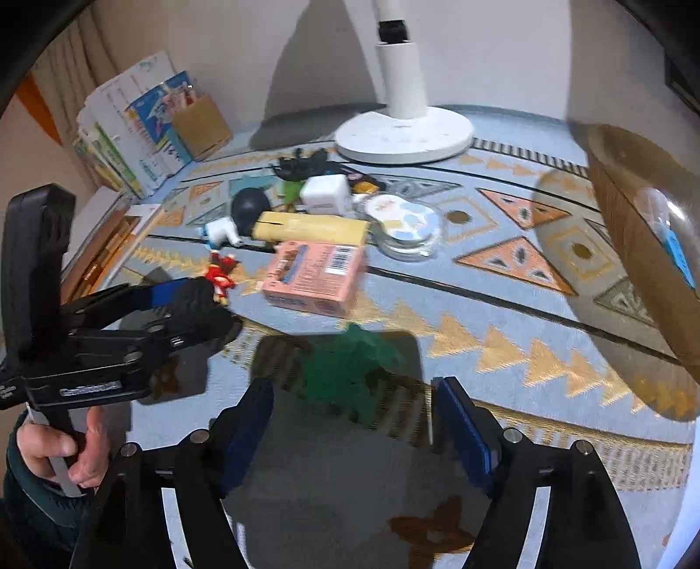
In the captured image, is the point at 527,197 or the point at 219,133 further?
the point at 219,133

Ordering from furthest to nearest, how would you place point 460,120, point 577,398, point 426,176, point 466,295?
point 460,120 > point 426,176 > point 466,295 > point 577,398

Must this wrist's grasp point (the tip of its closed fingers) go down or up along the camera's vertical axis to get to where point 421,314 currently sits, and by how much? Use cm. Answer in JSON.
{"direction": "up", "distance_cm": 3.5}

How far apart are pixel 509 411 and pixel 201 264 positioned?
10.10 inches

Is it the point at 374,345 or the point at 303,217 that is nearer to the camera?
the point at 374,345

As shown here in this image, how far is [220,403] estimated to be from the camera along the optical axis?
0.14 metres

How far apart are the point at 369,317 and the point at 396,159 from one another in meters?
0.16

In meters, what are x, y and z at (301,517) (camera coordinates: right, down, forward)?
(-0.025, 0.100, 0.101)

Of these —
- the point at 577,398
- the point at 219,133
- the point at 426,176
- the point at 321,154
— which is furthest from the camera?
the point at 219,133

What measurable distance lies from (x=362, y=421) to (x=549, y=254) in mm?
158

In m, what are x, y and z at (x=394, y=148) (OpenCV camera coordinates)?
(0.039, -0.152, 0.218)

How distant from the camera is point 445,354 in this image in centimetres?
13.0

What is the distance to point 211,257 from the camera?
20.5cm

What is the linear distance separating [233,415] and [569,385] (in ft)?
0.51

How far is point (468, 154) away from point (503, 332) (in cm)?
19.5

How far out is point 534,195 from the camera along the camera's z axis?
17.3cm

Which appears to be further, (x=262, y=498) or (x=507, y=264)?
(x=507, y=264)

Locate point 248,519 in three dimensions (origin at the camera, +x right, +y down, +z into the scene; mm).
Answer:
(-55, 110, 103)

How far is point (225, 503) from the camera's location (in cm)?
10.9

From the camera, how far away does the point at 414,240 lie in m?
0.15

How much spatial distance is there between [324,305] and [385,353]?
0.137 ft

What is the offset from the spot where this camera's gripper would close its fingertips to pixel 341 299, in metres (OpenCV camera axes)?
(-0.007, -0.042, 0.009)

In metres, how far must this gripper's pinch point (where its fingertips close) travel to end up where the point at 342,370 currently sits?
0.01

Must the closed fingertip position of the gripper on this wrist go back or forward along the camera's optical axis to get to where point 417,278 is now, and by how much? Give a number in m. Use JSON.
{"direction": "forward", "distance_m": 0.028}

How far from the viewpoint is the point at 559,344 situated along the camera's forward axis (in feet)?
0.38

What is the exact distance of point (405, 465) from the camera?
0.11m

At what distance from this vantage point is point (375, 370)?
0.441ft
